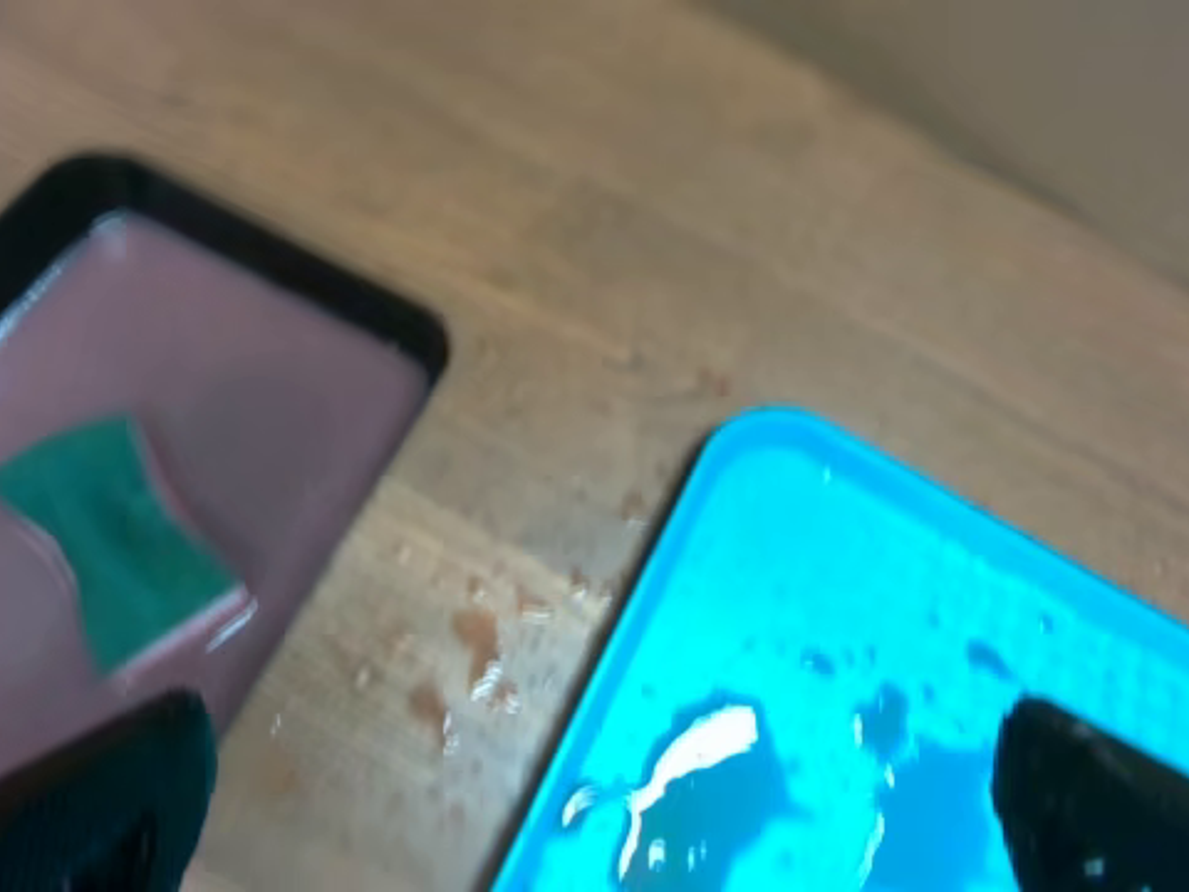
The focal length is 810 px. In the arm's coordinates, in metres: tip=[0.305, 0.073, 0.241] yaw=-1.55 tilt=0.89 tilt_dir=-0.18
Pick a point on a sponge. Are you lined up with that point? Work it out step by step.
Sponge: pixel (159, 590)
Spot straight below the gripper: (451, 774)
Gap right in the image ~ -0.111 m
Gap up in the image ~ 0.059 m
Image right, in the arm's axes = (cos(yaw), sin(yaw)) = (cos(-1.55), sin(-1.55)) = (0.021, -1.000)
Image up, in the arm's axes = (-sin(yaw), cos(yaw)) = (1.000, 0.021)
Move = gap right * image right + gap up * image up = -0.111 * (0.021, -1.000) + 0.059 * (1.000, 0.021) = (0.057, 0.112) m
New position = tip + move = (0.305, 0.073) + (0.057, 0.112) = (0.362, 0.185) m
Distance to move = sqrt(0.057**2 + 0.112**2) = 0.126 m
Lined up (within 0.02 m)? 0.126 >= 0.02, so no
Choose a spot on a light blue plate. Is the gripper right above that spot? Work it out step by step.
Light blue plate: pixel (845, 620)
Spot straight below the gripper: (451, 774)
Gap right in the image ~ 0.175 m
Gap up in the image ~ 0.068 m
Image right, in the arm's axes = (cos(yaw), sin(yaw)) = (cos(-1.55), sin(-1.55)) = (0.021, -1.000)
Image up, in the arm's axes = (-sin(yaw), cos(yaw)) = (1.000, 0.021)
Move = gap right * image right + gap up * image up = 0.175 * (0.021, -1.000) + 0.068 * (1.000, 0.021) = (0.072, -0.174) m
New position = tip + move = (0.305, 0.073) + (0.072, -0.174) = (0.377, -0.101) m
Distance to move = sqrt(0.072**2 + (-0.174)**2) = 0.188 m
Lined up (within 0.02 m)? 0.188 >= 0.02, so no
